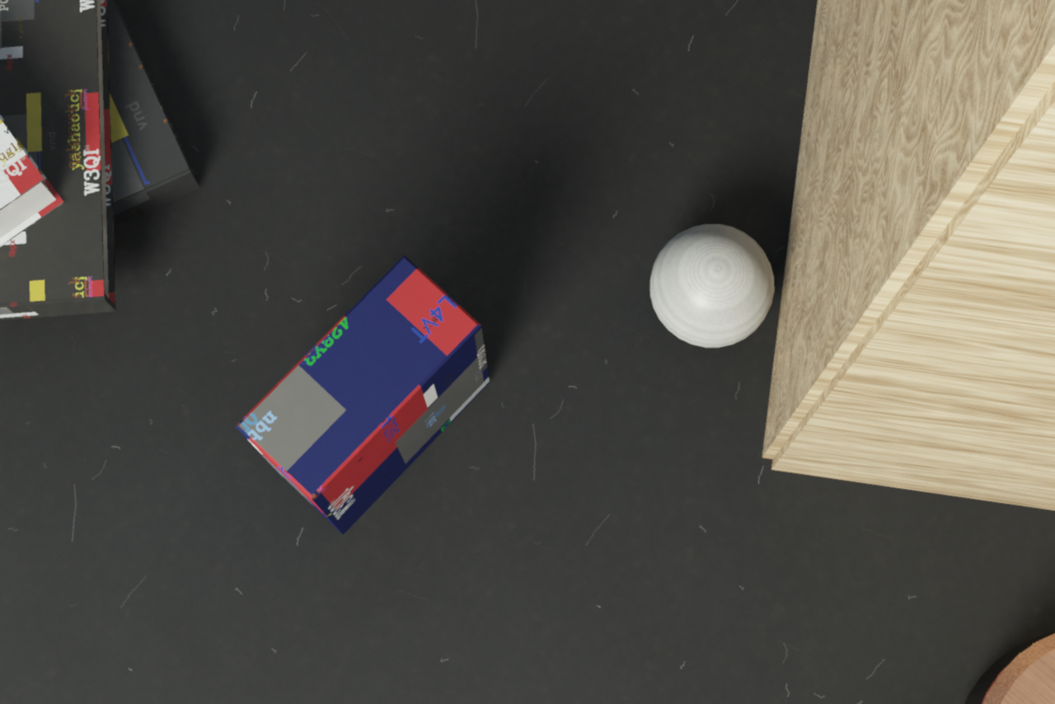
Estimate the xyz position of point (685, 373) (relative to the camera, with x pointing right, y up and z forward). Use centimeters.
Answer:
(5.2, -0.7, 60.6)

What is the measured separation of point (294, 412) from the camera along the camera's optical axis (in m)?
0.520

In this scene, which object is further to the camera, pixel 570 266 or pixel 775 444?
pixel 570 266

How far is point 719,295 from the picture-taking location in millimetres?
572

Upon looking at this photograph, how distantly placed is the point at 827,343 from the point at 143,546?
0.809ft

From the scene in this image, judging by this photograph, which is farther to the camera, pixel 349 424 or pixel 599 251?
pixel 599 251

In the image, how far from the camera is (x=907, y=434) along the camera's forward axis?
512 millimetres

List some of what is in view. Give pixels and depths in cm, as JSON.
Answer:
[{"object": "box", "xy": [371, 395], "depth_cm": 52.0}]

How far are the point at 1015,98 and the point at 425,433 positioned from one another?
32.7 cm

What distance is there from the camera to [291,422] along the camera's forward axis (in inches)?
20.43

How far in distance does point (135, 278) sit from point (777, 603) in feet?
0.779

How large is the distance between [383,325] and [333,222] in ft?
0.338

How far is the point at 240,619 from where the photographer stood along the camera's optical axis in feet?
1.934

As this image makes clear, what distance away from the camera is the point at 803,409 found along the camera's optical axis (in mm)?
516

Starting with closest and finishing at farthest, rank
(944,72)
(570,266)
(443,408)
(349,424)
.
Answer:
1. (944,72)
2. (349,424)
3. (443,408)
4. (570,266)

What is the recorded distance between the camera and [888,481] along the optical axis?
58.7 centimetres

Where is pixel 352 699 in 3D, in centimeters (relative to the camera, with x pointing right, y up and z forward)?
(-5.6, -11.0, 58.4)

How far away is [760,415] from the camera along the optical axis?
0.602 m
